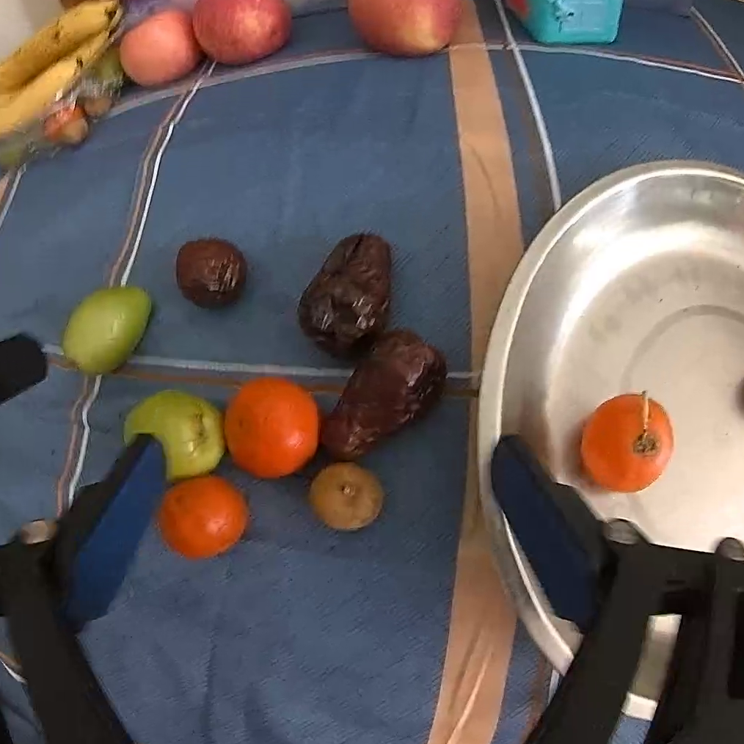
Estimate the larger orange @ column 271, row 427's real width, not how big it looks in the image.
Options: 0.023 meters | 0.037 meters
0.037 meters
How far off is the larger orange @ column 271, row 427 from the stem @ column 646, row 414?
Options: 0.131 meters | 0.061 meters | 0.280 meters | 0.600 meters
0.131 meters
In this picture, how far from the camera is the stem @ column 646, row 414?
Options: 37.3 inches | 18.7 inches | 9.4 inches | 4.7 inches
4.7 inches
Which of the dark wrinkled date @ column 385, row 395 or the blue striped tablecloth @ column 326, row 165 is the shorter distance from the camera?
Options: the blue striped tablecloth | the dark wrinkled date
the dark wrinkled date
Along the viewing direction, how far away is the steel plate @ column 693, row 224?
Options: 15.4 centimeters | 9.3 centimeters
15.4 centimeters
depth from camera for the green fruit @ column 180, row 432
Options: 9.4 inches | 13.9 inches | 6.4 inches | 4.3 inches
6.4 inches
